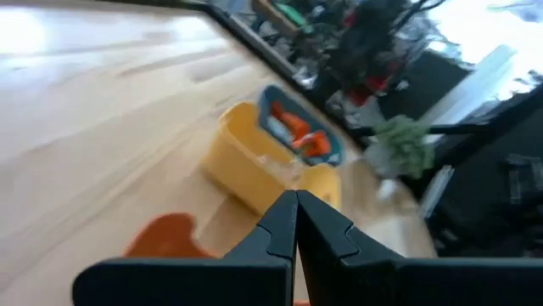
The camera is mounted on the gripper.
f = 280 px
Query: What's the camera's distance to the spot at pixel column 474, row 99 (metres)? A rough figure will do. Reply in plain English.
Result: Maybe 3.77 m.
Query: Measure the spot at pixel column 125, row 183 to the spot at pixel column 404, row 102, straight line. I need it in metres. A rough figure will do. Reply in plain English.
Result: My estimate is 4.93 m.
Query: how much farther is the spot at pixel column 404, row 102 compared to the spot at pixel column 512, row 53
I need it in metres. A rough figure will do. Reply in plain English.
Result: It's 0.97 m farther away.
Query: What is the distance between the camera and the spot at pixel column 207, row 134 (metres)? A rough figure will do. Reply in plain English.
Result: That's 0.35 m.
